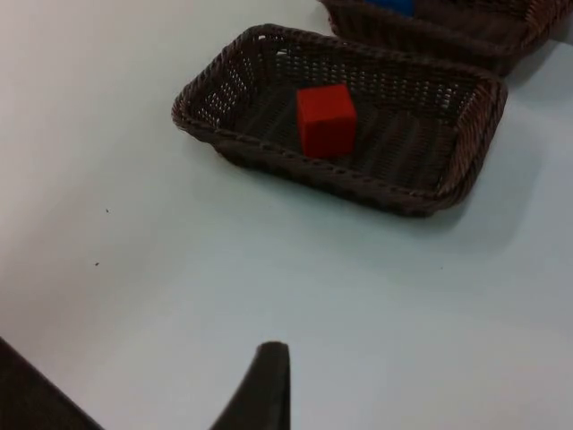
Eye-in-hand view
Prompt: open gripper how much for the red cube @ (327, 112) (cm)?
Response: Something like 5.5 cm.

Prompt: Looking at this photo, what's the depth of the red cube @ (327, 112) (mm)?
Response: Around 511 mm.

